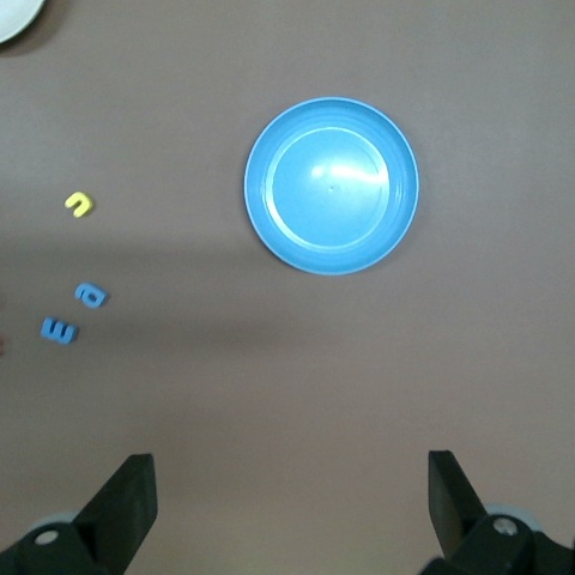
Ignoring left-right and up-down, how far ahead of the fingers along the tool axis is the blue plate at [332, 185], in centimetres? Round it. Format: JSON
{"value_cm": 40}
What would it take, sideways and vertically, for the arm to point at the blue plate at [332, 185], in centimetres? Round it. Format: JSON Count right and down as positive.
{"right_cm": 2, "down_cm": -14}
